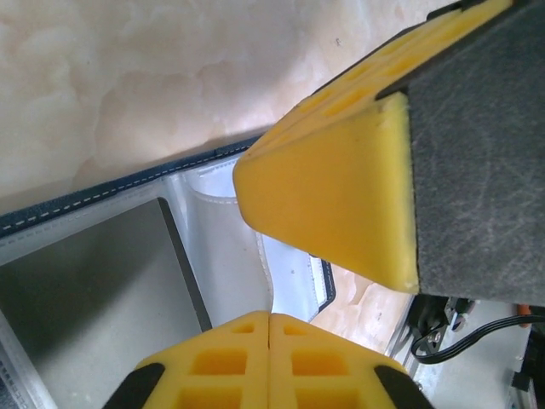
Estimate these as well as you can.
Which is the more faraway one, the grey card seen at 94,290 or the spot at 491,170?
The grey card seen at 94,290.
